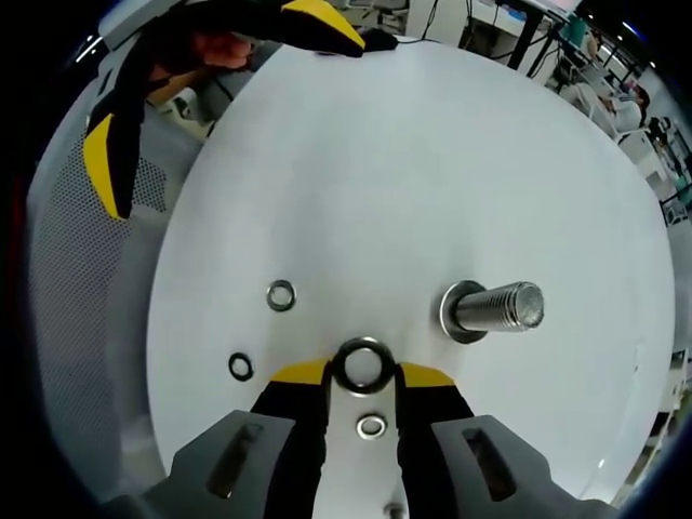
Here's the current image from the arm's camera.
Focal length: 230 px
[request] Guess how far point (314, 96) is from the lens. Answer in cm. Reply in plain English.
[reply] The z-distance from the camera to point (314, 96) is 17.6 centimetres.
[request] Guess how far point (507, 420) is from the lens. Answer in cm. Reply in plain English.
[reply] The z-distance from the camera to point (507, 420) is 10.9 centimetres.
[request] Guess how far point (333, 160) is from the lens. Answer in cm. Reply in plain English.
[reply] The z-distance from the camera to point (333, 160) is 15.4 centimetres.
[request] Guess how far point (489, 294) is from the lens. Answer in cm. Reply in plain English.
[reply] The z-distance from the camera to point (489, 294) is 8.8 centimetres.
[request] Guess how far point (534, 269) is from the lens. Answer in cm. Reply in plain English.
[reply] The z-distance from the camera to point (534, 269) is 13.4 centimetres.
[request] Guess how far point (385, 70) is from the lens. Answer in cm. Reply in plain English.
[reply] The z-distance from the camera to point (385, 70) is 18.8 centimetres.
[request] How far is it from point (333, 160) over to point (489, 294) (cm)? Reply in plain English.
[reply] The distance separating point (333, 160) and point (489, 294) is roughly 13.3 centimetres.
